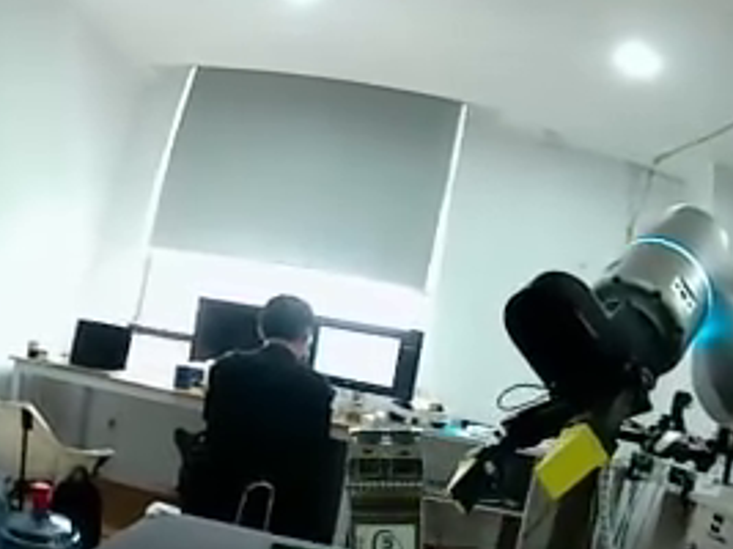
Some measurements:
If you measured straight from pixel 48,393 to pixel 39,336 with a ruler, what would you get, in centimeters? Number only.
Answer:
35
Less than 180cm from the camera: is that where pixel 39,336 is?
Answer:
No
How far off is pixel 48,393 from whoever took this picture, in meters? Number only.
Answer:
2.80
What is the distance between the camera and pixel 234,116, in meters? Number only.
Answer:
3.34
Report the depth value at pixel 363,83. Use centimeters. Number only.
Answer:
332
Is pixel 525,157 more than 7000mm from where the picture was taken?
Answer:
No
